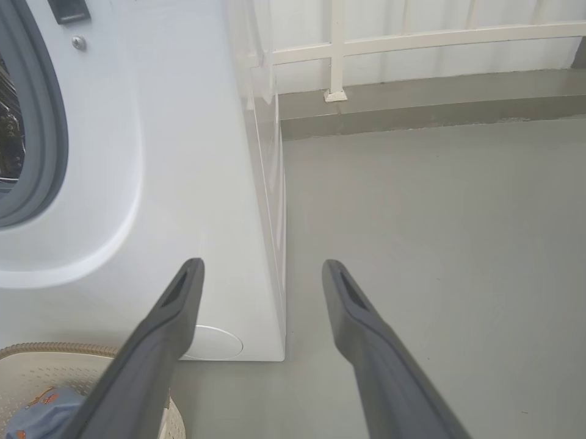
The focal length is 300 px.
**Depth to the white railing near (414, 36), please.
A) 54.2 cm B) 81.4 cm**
B)

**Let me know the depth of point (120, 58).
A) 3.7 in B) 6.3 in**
B)

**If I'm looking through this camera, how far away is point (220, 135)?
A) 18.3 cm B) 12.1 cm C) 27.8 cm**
A)

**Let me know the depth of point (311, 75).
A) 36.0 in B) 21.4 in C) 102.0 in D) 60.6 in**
A)

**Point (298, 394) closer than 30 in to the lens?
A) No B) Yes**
B)

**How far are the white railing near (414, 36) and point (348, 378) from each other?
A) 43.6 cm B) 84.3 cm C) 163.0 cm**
B)

